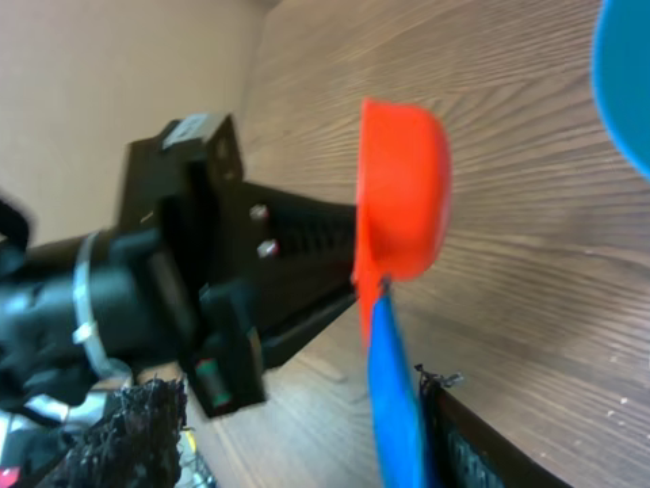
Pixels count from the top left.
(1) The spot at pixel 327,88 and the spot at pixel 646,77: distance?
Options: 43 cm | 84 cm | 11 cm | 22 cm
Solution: 43 cm
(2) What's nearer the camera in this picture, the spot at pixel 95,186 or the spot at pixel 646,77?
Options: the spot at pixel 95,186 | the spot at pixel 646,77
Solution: the spot at pixel 646,77
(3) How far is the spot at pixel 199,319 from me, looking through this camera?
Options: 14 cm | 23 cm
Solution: 14 cm
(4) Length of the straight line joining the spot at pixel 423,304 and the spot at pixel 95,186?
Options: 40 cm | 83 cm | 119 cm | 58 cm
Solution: 58 cm
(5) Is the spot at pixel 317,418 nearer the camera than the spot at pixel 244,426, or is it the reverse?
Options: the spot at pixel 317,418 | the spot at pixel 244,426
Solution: the spot at pixel 317,418
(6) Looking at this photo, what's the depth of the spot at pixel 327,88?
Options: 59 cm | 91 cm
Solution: 59 cm
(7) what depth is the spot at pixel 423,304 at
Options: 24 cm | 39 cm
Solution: 39 cm
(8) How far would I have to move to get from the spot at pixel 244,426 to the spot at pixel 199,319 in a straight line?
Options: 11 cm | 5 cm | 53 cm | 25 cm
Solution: 53 cm
